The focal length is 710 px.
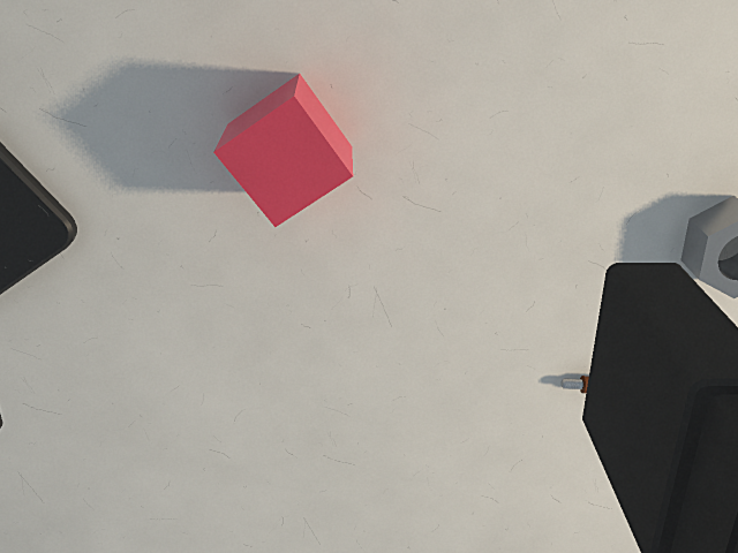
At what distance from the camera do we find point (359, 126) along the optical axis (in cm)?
30.9

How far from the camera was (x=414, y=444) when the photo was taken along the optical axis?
0.40m

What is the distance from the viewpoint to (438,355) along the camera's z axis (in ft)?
1.21

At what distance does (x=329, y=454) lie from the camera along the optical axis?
396 millimetres

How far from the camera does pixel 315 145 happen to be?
10.76 inches

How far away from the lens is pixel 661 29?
11.57 inches

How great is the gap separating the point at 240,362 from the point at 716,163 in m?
0.25

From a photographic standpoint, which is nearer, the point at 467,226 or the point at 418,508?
the point at 467,226

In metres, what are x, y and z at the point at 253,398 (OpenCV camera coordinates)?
(-0.061, 0.064, 0.376)

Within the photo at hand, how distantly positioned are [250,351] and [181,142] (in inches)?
4.39

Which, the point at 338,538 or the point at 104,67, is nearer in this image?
the point at 104,67

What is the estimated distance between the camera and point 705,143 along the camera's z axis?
318 millimetres

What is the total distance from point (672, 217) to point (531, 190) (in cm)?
7.1

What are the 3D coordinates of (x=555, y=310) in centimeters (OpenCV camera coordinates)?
(9.4, 1.7, 35.7)

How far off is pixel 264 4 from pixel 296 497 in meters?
0.27

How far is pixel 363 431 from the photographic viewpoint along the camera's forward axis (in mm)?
389

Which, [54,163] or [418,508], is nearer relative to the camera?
[54,163]
